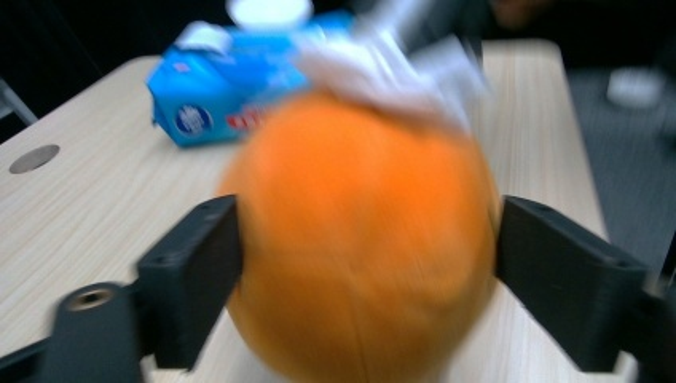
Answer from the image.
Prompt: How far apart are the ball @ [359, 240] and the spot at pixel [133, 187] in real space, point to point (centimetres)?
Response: 29.3 cm.

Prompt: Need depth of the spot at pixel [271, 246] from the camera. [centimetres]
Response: 8.4 cm.

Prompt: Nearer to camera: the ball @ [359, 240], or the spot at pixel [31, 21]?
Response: The ball @ [359, 240].

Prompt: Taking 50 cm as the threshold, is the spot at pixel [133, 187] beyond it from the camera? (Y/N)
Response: N.

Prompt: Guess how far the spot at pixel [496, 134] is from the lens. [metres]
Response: 0.279 m.

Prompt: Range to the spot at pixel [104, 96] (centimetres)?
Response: 46.3 cm.

